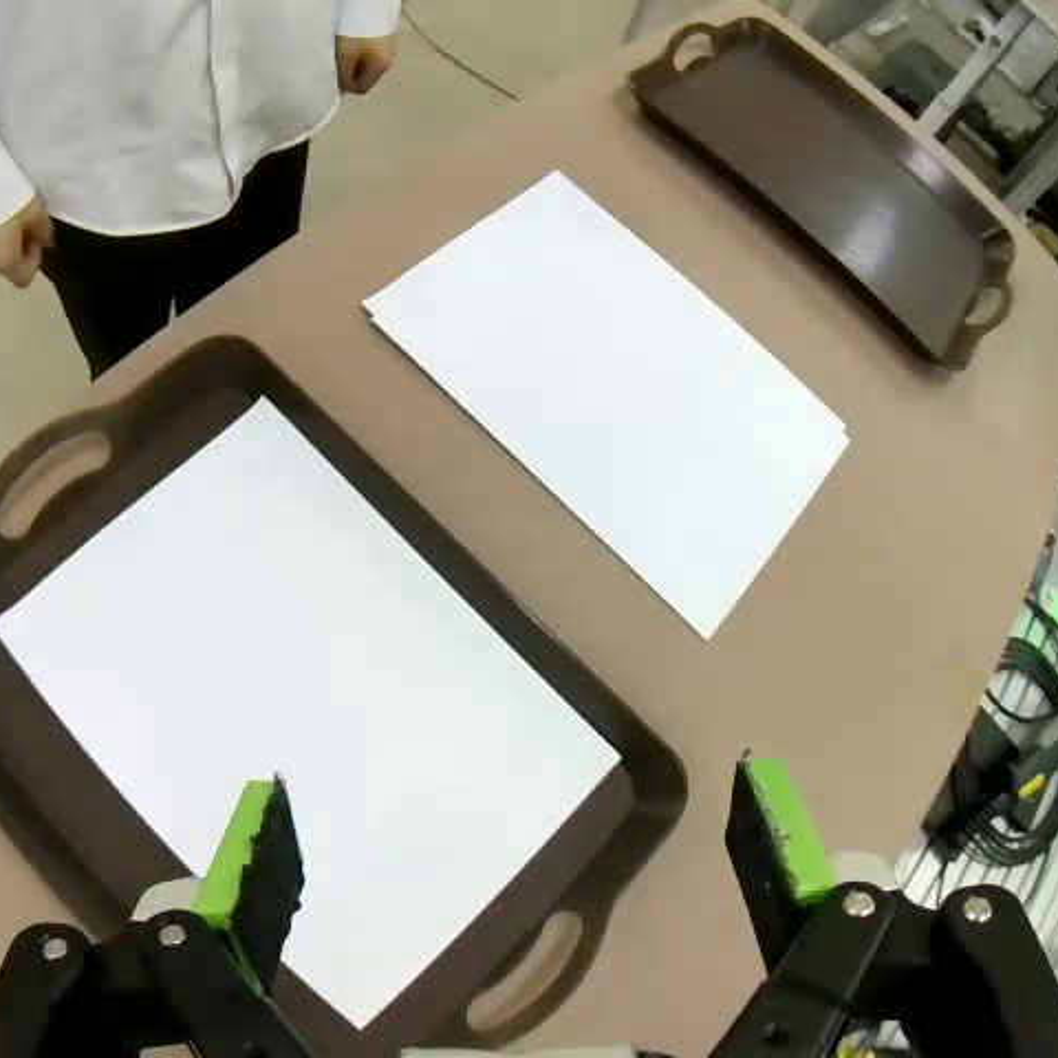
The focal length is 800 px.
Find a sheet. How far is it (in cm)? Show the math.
Position in the image: (609, 386)
Opposite edges: (463, 234), (782, 539)
Size in the image = √((782 − 463)² + (539 − 234)²) = 441 px
Real size ≈ 31.0 cm
Distance = focal length × real size / size in the image = 800 × 31.0 / 441 = 56.2 cm
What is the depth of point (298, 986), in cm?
36.5
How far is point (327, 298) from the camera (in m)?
0.506
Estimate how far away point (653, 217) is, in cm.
59.4
